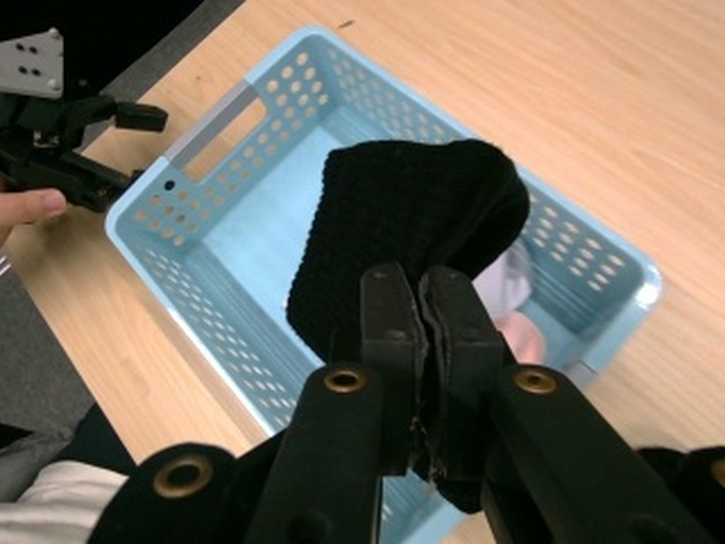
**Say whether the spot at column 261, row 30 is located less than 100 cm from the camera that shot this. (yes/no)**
Yes

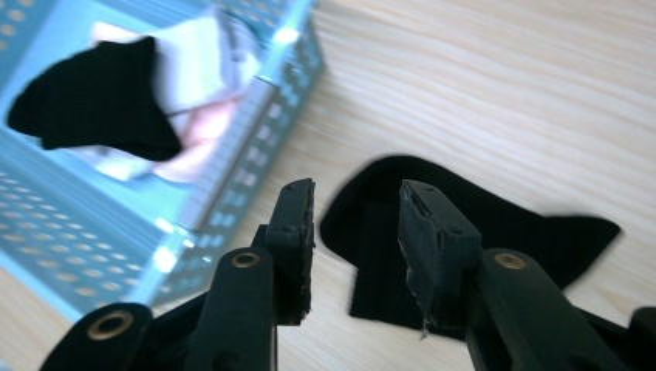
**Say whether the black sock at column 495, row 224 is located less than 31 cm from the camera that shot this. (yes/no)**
Yes

